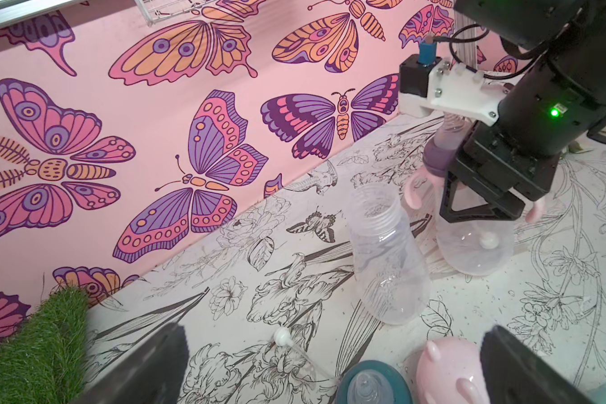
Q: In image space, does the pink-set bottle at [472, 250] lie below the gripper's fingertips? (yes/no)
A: no
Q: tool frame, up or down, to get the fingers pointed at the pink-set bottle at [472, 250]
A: down
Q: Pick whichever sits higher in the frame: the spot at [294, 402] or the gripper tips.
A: the gripper tips
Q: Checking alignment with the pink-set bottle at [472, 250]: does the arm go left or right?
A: right
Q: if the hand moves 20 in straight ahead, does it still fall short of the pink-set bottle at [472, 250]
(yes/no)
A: no
